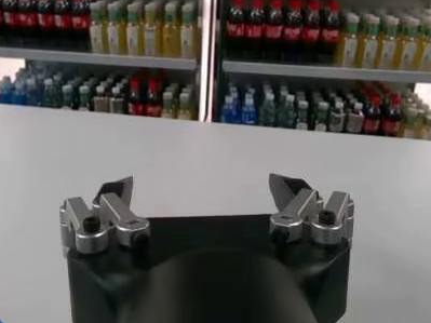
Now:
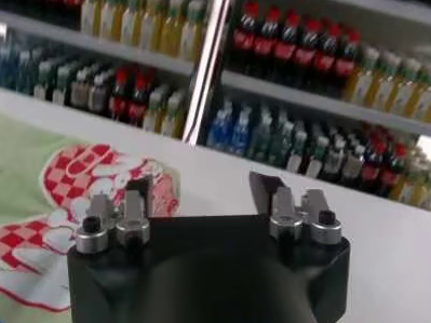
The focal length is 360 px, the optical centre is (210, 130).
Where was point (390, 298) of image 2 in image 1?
[357, 192]
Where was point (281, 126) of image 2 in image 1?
[283, 99]
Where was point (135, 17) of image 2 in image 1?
[137, 29]
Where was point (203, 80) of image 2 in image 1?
[207, 72]
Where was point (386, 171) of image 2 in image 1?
[385, 121]
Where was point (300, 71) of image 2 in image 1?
[292, 47]
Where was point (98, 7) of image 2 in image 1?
[104, 26]
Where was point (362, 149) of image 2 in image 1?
[360, 105]
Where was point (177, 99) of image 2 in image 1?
[187, 93]
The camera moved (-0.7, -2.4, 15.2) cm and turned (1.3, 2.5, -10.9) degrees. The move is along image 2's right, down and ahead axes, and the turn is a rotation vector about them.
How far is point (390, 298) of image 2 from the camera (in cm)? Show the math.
Match in image 1: (357, 192)
Lens distortion: small
Without the rotation = (357, 192) rotated by (-1.3, -2.5, 10.9) degrees = (325, 224)
Disparity in y = 224 − 298 = -74 px
Pixels from centre = 224 − 130 = 94 px
Depth = (focal length × move down − pixels from centre × move ahead) ÷ disparity = (360 × (-2.4) − 94 × 15.2) ÷ (-74) = (-864 − 1428.8) ÷ (-74) = -2292.8 ÷ (-74) = 31.0 cm
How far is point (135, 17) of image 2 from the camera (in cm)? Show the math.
Match in image 1: (137, 29)
Lens distortion: small
Without the rotation = (137, 29) rotated by (-1.3, -2.5, 10.9) degrees = (141, 23)
Disparity in x = 141 − 135 = 6 px, too small to triangulate
Estimated depth ≈ 123.1 cm
